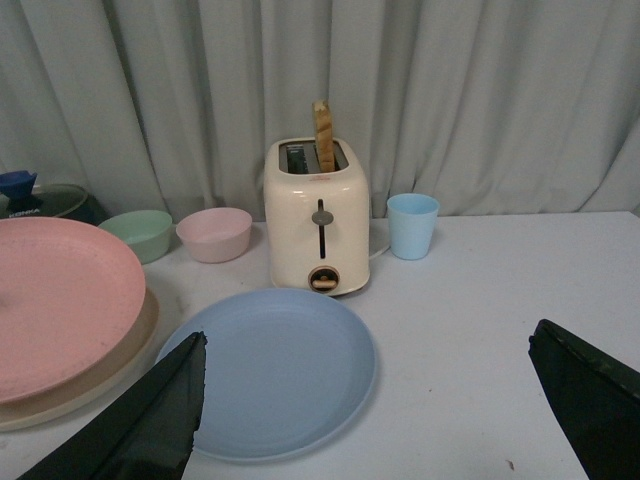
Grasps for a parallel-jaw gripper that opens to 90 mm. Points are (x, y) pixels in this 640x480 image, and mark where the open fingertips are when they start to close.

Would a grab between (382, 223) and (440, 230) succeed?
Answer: Yes

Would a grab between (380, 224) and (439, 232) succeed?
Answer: Yes

